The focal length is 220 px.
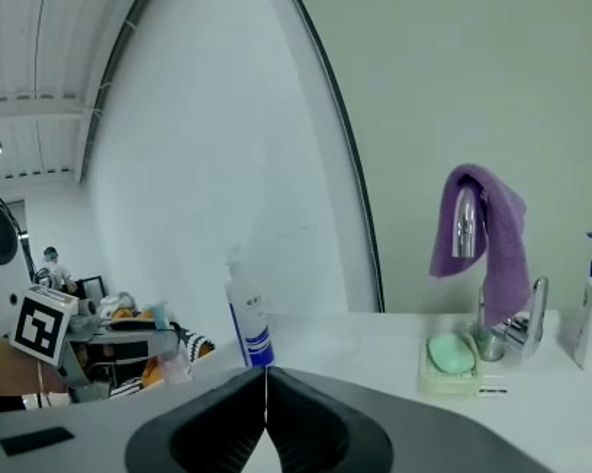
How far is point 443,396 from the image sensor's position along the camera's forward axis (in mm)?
225

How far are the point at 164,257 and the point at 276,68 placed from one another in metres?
0.913

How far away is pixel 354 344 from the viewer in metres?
0.381

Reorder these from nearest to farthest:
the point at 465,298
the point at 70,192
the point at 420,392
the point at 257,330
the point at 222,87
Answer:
the point at 420,392 → the point at 257,330 → the point at 465,298 → the point at 222,87 → the point at 70,192

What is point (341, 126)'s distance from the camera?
576mm

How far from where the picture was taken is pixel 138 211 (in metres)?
1.084

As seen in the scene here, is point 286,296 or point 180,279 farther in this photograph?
point 180,279

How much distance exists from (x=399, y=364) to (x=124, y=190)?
1680 mm

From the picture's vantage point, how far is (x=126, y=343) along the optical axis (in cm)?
17.5

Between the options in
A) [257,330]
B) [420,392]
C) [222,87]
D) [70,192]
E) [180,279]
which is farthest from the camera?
[70,192]

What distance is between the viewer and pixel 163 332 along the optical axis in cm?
21.1

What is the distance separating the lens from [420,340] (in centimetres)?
33.1

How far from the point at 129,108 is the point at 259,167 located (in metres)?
1.228

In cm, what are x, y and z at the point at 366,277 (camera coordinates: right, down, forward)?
(18.3, 10.4, 55.2)

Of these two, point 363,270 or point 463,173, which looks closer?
point 463,173

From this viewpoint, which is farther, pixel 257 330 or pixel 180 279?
pixel 180 279

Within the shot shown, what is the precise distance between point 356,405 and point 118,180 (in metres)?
1.833

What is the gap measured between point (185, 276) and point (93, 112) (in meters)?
2.232

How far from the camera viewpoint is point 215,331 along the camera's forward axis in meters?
0.779

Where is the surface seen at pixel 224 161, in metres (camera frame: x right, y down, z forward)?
(-0.206, -0.223, 0.612)

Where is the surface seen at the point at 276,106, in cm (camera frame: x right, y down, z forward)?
(-4.0, -30.5, 48.3)

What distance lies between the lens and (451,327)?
31.1 centimetres

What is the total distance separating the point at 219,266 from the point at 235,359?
0.358 meters
